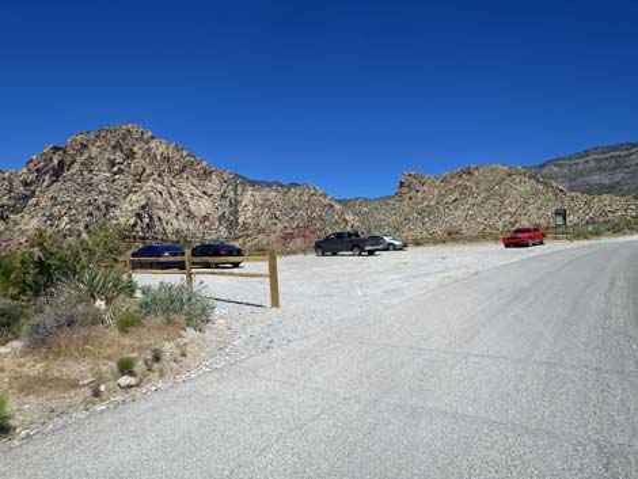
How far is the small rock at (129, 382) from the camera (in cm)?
482.0
